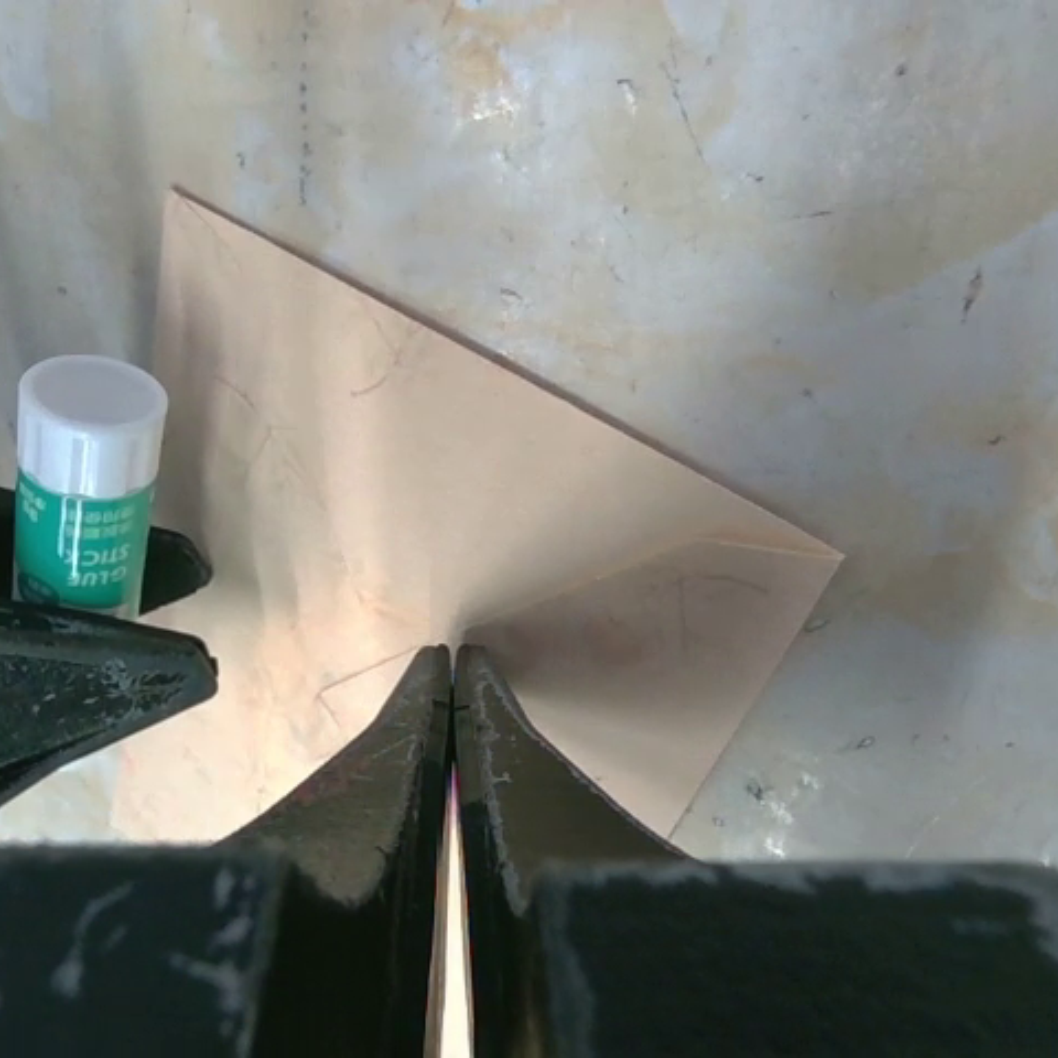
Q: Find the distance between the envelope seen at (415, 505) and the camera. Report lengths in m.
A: Approximately 0.145m
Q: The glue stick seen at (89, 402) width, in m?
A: Approximately 0.018m
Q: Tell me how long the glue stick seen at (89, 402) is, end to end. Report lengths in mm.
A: Approximately 37mm
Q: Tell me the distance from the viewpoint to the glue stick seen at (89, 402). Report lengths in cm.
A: Approximately 13.0cm
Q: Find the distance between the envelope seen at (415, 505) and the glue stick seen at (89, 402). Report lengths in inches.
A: Approximately 1.9in
